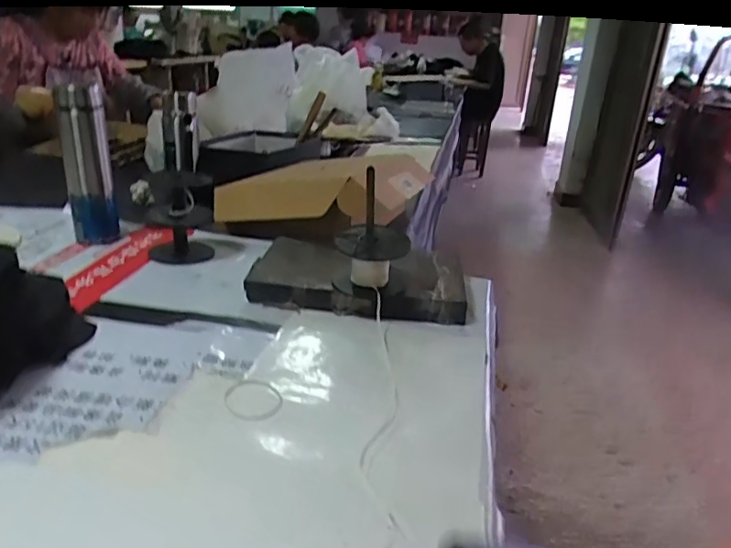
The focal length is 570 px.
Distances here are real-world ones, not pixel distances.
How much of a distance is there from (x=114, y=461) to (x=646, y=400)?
6.996ft

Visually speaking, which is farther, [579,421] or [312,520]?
[579,421]

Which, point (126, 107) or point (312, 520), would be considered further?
point (126, 107)

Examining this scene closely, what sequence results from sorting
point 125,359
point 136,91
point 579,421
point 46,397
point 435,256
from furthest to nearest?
point 579,421
point 136,91
point 435,256
point 125,359
point 46,397

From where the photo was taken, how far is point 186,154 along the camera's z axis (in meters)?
1.252

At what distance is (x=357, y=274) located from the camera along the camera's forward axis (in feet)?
2.581

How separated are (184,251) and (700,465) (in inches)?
72.22

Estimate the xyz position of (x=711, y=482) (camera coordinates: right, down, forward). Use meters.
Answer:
(1.104, 0.665, 1.834)

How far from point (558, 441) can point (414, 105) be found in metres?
1.632

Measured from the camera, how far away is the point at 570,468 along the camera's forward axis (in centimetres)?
176.8

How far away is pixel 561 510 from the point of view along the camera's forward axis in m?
1.612

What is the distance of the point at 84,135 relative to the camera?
82.4 centimetres

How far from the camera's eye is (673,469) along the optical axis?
1857 millimetres

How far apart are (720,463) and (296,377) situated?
6.121ft

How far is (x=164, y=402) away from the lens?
1.793ft

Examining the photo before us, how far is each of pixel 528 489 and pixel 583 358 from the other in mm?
919

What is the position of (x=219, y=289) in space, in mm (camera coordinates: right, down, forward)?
(-204, 21, 803)

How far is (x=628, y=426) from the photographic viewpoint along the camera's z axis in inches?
78.75

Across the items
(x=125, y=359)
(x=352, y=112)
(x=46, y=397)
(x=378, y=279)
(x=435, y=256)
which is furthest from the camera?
(x=352, y=112)

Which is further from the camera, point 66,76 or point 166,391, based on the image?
point 66,76

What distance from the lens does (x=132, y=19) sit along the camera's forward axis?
151.5cm

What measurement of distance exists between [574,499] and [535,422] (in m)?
0.366

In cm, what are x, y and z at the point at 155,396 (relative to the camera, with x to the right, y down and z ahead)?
(-20.3, 11.8, 55.5)
